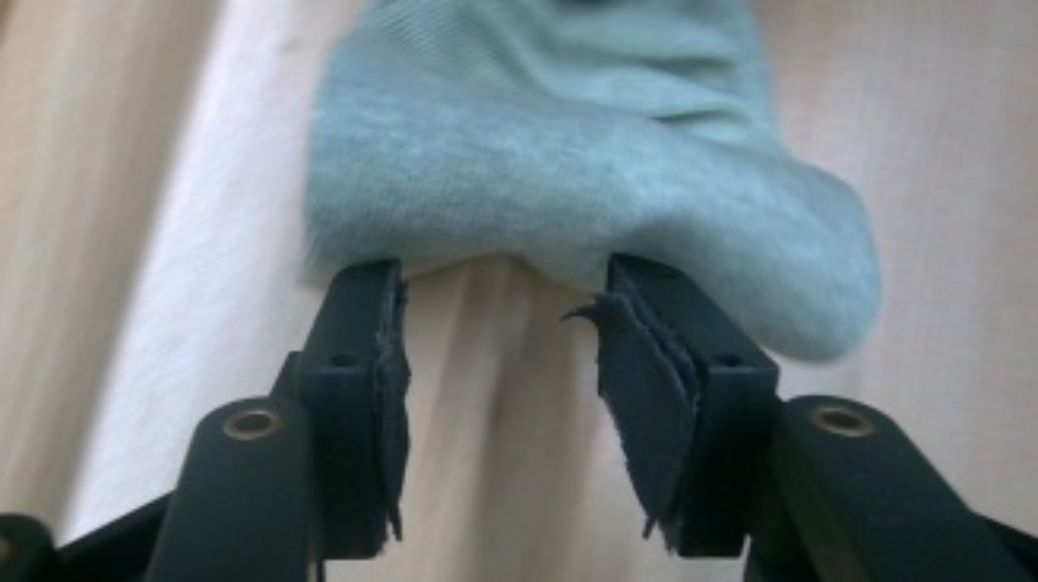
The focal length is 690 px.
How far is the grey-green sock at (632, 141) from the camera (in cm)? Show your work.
Real size: about 7.1 cm
Edges: (317, 90), (823, 172)
Size in pixels = sqrt((823 - 317)^2 + (172 - 90)^2) = 513 px
Distance = focal length * real size / size in pixels = 690 * 7.1 / 513 = 9.5 cm
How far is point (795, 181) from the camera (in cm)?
9.2
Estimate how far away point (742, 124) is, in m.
0.104
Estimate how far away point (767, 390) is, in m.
0.074
